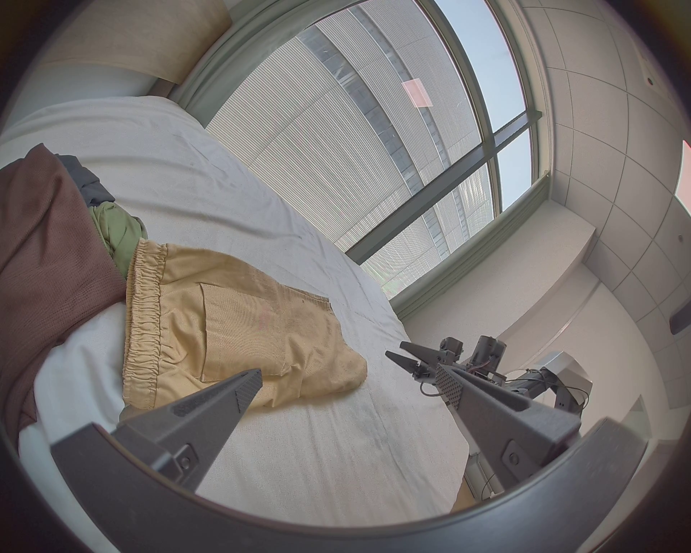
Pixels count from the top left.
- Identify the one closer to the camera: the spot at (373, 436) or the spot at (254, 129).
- The spot at (373, 436)
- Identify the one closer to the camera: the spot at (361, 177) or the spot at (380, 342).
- The spot at (380, 342)
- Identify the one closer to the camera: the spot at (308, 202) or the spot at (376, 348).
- The spot at (376, 348)
